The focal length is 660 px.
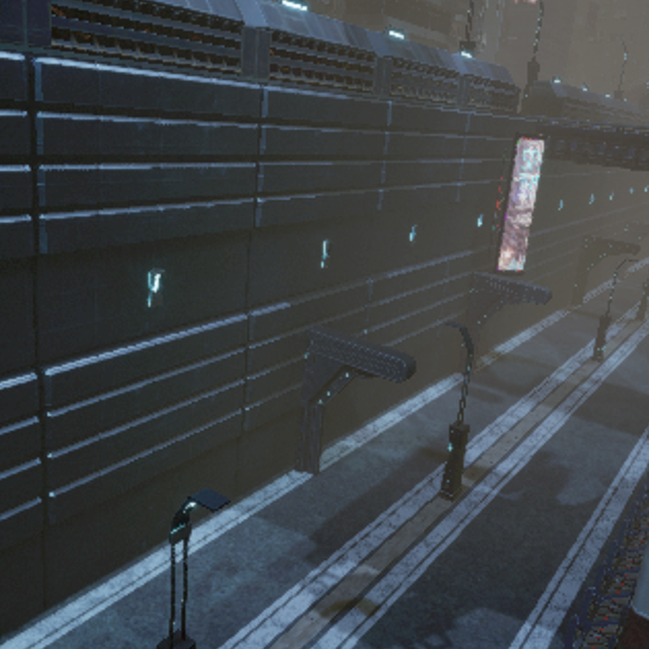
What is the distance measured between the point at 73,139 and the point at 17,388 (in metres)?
4.94

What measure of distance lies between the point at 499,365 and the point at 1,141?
26.0m

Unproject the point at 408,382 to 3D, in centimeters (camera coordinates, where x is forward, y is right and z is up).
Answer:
(2785, 364, -238)

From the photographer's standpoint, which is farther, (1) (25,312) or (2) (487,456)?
(2) (487,456)

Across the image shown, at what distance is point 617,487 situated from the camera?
22.5 metres

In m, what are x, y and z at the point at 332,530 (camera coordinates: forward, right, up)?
(19.15, 0.29, -5.84)

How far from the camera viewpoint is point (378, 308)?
23704 millimetres

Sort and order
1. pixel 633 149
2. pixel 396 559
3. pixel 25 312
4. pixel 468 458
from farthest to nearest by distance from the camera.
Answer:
1. pixel 633 149
2. pixel 468 458
3. pixel 396 559
4. pixel 25 312

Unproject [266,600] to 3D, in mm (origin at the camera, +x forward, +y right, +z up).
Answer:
(16391, -1342, -6640)

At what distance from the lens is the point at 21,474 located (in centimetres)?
1385

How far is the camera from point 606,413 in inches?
1113

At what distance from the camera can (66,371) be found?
14.0 metres

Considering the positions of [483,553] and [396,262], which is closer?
[483,553]

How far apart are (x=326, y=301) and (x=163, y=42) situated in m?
9.35

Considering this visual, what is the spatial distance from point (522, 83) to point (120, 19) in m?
52.0

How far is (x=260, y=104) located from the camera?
16.5m

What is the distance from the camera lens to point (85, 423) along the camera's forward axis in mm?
14769

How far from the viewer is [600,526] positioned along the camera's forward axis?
2026 centimetres

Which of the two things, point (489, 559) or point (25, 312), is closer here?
point (25, 312)

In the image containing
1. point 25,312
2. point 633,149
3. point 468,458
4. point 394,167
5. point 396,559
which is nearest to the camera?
point 25,312

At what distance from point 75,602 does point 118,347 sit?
6.09 meters

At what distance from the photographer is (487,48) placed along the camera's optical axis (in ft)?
173

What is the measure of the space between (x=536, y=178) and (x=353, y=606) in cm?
2473
